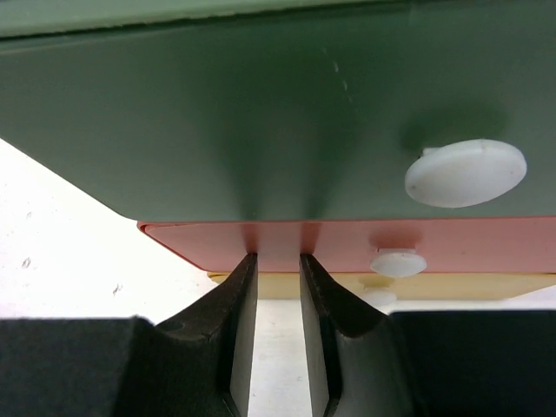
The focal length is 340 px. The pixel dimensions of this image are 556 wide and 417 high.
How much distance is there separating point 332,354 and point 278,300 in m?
0.186

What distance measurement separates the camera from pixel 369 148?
0.075m

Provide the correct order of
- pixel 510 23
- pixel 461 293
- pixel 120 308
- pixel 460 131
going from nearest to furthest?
pixel 510 23, pixel 460 131, pixel 461 293, pixel 120 308

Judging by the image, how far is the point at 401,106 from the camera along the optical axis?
0.204ft

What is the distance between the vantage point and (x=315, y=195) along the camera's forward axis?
3.79 inches

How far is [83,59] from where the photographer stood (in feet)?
0.181

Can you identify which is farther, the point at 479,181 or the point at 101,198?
the point at 101,198

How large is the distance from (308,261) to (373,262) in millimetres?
25

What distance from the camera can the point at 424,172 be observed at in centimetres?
7.2

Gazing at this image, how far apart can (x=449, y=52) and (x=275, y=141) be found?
3.6 cm

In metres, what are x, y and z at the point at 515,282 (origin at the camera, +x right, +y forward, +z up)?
(0.127, 0.184, -0.039)

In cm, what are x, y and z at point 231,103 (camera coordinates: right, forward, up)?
(-0.9, 6.4, 2.0)

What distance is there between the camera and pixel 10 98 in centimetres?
6.3

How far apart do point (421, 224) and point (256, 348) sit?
0.539 ft

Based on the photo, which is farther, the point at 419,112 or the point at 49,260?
the point at 49,260

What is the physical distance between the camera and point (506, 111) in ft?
0.204

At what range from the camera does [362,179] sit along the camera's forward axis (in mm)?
87

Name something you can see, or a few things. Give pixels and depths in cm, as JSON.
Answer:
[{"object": "green drawer", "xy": [261, 131], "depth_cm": 7.1}, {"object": "yellow drawer", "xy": [453, 285], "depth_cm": 19.2}]
